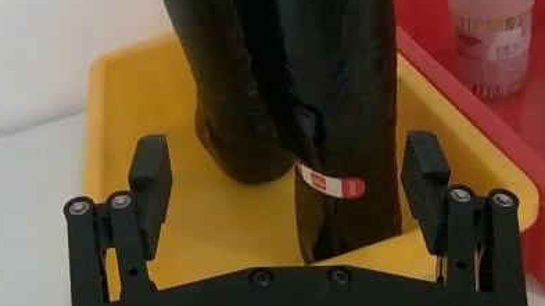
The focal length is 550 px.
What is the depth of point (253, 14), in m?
0.196
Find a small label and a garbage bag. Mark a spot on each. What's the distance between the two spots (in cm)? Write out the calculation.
Small label: at (334, 183), depth ≈ 22.8 cm
Garbage bag: at (326, 47), depth ≈ 18.9 cm
Offset in the image plane ≈ 5.3 cm
Depth offset = 22.8 - 18.9 = 3.9 cm
Distance = √(offset in the image plane² + depth offset²) = √(5.3² + 3.9²) = 6.6 cm
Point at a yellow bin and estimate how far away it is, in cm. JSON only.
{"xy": [208, 220], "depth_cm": 34.1}
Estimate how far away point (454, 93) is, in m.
0.273
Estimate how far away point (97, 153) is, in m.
0.301
